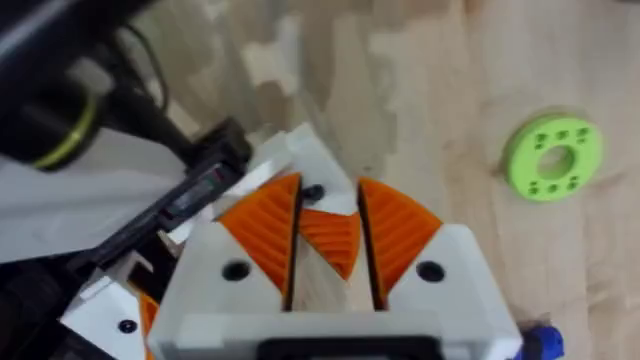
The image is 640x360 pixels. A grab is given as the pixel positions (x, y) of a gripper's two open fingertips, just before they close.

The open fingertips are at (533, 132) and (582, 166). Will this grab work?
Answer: No

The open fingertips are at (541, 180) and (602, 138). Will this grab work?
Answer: No

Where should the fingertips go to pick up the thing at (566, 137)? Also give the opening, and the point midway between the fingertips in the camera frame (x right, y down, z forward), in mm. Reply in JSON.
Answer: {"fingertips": [[508, 196], [547, 154]], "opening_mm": 57, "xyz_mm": [211, 1, 379]}

